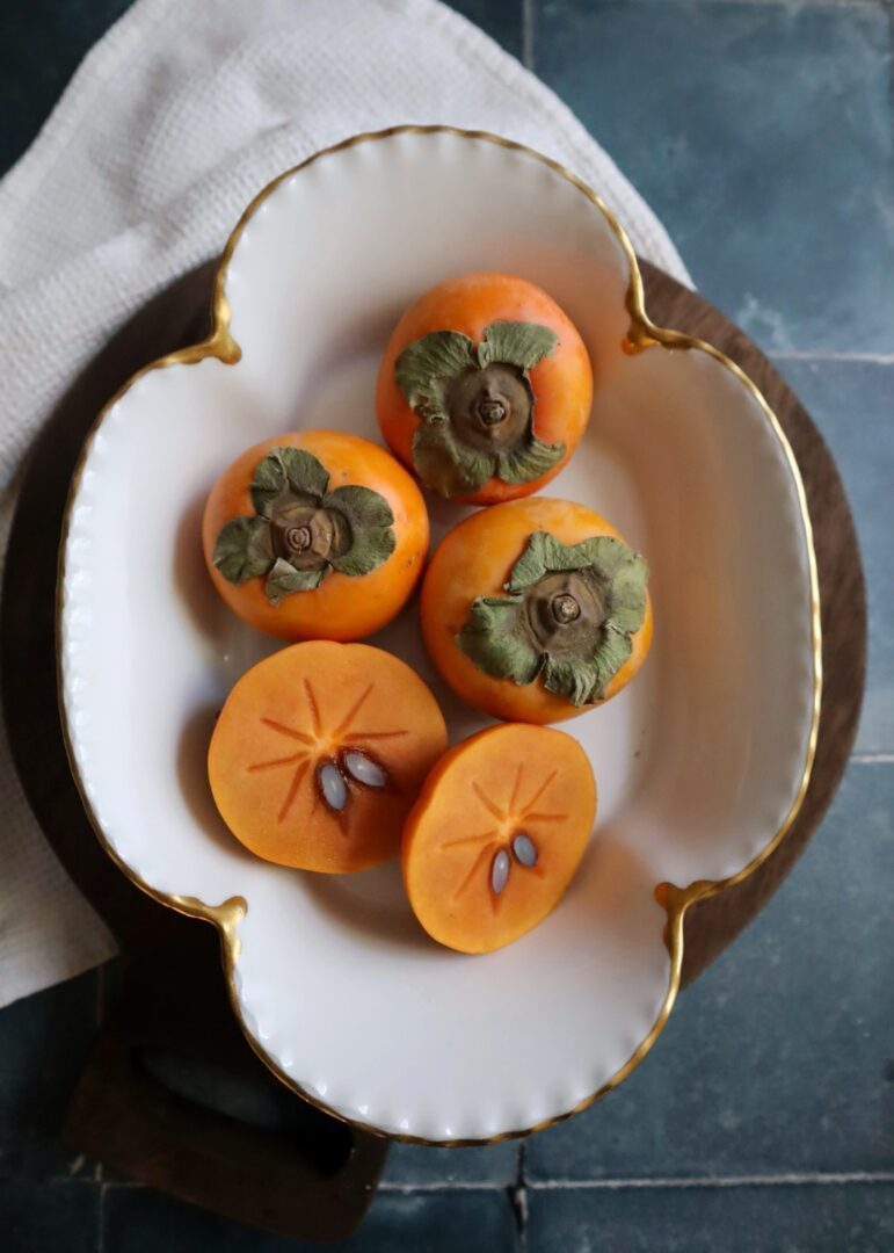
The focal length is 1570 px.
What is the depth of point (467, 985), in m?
0.460
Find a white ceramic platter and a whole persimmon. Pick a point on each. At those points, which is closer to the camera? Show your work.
White ceramic platter: at (646, 745), depth ~ 48.7 cm
Whole persimmon: at (536, 609), depth ~ 43.4 cm
Comparison: 43.4 < 48.7
Closer to the camera: whole persimmon
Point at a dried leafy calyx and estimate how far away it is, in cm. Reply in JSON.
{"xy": [562, 616], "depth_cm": 42.7}
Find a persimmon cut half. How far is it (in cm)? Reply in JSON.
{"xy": [324, 755], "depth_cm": 44.7}
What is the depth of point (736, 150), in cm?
62.5
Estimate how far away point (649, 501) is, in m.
0.491
